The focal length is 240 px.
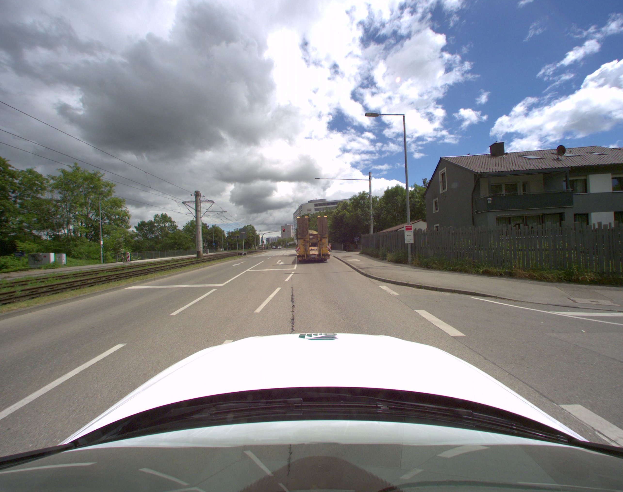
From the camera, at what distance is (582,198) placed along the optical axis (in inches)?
641

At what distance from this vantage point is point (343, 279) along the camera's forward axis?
31.8ft

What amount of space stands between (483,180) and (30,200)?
55.4 meters

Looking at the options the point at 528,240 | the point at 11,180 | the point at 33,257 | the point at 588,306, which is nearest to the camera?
the point at 588,306

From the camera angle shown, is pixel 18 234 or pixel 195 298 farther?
pixel 18 234

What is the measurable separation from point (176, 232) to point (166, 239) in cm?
273

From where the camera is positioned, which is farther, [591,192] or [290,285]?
[591,192]

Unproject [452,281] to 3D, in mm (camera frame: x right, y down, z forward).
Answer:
(4855, 1212, 7999)

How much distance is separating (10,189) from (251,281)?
39726mm

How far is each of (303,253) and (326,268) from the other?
3871mm

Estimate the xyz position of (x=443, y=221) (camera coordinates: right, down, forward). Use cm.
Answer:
(1267, -230, 2229)

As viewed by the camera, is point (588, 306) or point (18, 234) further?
point (18, 234)

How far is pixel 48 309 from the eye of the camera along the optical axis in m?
5.97

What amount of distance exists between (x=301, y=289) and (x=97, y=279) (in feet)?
39.4

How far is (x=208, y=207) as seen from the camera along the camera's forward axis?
29907 millimetres

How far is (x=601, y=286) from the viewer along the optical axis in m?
6.94

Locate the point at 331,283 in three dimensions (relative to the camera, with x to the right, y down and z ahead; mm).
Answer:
(749, 1386, 8735)

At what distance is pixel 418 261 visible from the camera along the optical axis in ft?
39.5

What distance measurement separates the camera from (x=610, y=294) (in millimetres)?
6241

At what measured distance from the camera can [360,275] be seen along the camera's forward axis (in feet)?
34.8

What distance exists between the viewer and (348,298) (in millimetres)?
6539

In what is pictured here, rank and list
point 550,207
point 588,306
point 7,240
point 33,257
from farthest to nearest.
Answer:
point 7,240 > point 33,257 > point 550,207 > point 588,306

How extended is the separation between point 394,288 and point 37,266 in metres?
34.5
